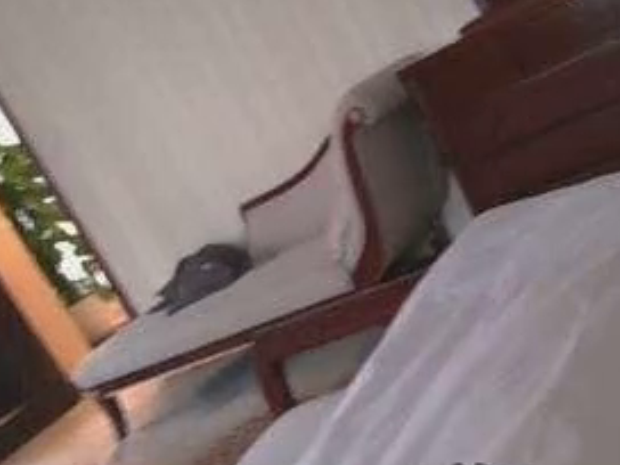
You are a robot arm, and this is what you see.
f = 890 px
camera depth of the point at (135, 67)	411 cm
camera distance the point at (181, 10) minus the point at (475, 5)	60 cm
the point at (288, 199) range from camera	389 cm
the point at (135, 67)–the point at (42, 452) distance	193 cm
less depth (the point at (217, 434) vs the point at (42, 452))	the point at (217, 434)
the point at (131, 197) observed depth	441 cm
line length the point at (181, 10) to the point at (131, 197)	97 cm
